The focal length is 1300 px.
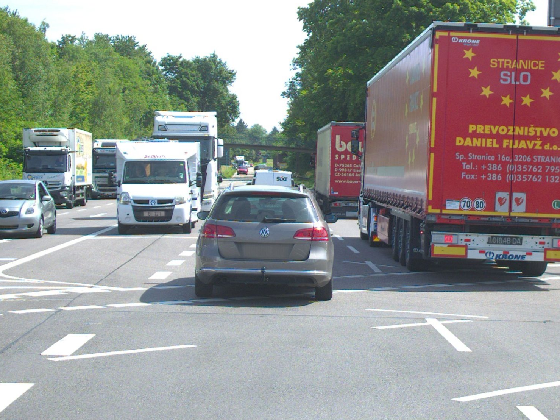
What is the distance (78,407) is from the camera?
8.65 meters

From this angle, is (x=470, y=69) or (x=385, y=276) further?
(x=385, y=276)

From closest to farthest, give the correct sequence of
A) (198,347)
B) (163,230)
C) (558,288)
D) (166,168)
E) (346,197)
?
(198,347), (558,288), (163,230), (166,168), (346,197)

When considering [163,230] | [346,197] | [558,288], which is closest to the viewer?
[558,288]

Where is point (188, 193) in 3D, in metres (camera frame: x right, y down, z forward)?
(-2.46, -0.45, 34.96)

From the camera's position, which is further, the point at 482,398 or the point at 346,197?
the point at 346,197

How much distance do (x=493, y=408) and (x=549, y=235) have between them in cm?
1213

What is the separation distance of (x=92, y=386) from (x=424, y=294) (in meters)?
9.21

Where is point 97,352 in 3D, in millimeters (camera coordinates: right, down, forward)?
(-1578, 1226, 11253)

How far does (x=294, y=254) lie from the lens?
50.6 feet

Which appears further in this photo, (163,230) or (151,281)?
(163,230)

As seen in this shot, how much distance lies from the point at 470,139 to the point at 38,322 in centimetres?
821

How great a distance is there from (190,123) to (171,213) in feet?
46.0

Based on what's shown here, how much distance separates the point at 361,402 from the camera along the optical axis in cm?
902

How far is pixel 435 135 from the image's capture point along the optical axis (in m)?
20.2

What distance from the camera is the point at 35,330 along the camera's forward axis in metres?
12.6

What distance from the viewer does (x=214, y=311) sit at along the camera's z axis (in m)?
14.9

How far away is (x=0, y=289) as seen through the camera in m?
17.4

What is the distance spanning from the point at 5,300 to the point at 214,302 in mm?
2569

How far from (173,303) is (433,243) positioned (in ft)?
23.4

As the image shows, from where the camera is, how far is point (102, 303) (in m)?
15.4

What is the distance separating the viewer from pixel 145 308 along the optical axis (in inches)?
591

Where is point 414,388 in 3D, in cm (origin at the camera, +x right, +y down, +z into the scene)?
(101, 132, 967)
